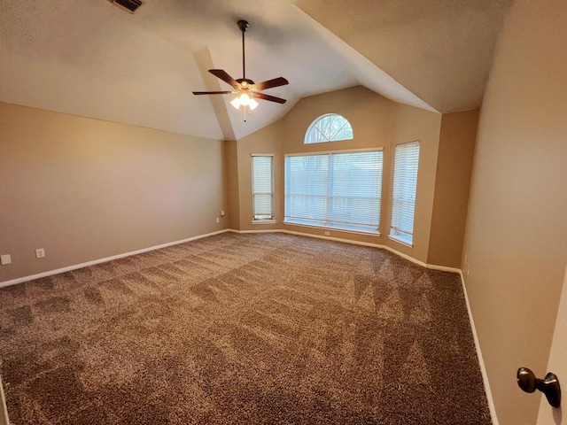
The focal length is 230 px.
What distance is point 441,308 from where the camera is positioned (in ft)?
8.36

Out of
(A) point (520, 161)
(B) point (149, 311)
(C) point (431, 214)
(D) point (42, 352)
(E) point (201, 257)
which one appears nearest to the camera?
(A) point (520, 161)

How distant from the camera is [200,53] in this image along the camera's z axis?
11.4ft

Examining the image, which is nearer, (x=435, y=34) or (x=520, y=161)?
(x=520, y=161)

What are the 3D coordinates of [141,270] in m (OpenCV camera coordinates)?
(-2.24, 0.91, 3.62)

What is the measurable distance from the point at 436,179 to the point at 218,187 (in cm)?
465

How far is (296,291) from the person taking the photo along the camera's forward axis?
2.94 m

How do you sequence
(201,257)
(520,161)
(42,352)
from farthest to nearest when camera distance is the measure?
(201,257) > (42,352) > (520,161)

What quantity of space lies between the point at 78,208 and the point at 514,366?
5.15 metres

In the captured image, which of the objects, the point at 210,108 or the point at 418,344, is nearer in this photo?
the point at 418,344

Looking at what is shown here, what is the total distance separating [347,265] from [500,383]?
8.17 ft

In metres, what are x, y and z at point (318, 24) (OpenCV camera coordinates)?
(0.38, -2.03, 2.48)

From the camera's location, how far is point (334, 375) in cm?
171

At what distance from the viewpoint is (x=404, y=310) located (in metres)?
2.52

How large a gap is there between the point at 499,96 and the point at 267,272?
3.21 meters

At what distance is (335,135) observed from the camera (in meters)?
5.07

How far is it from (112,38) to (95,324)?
10.8 feet

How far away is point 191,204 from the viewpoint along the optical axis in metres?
5.35

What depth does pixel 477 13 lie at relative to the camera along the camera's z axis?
184 cm

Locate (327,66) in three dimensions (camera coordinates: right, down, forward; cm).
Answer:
(71, -236, 373)

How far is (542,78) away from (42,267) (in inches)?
215

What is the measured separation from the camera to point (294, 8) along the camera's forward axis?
2.42m

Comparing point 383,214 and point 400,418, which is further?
point 383,214
